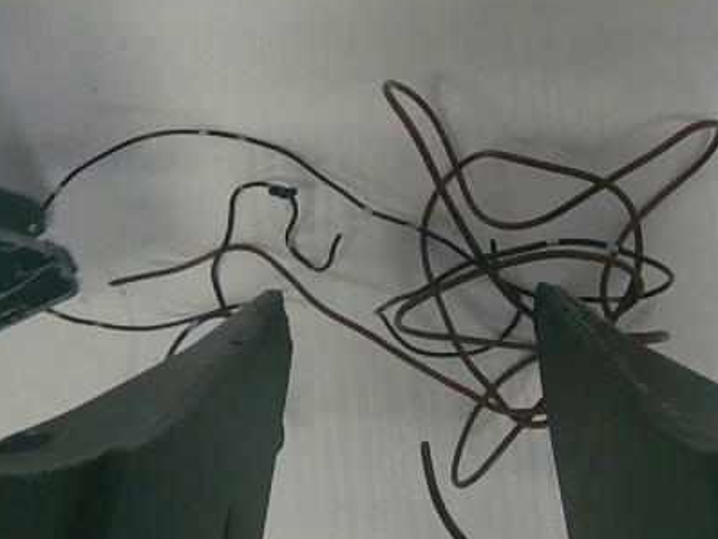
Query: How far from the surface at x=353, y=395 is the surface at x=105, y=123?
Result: 118 mm
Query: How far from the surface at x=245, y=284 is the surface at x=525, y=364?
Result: 90 mm
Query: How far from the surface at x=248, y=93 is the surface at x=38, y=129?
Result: 82 mm
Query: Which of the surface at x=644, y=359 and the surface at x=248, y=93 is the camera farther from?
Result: the surface at x=248, y=93
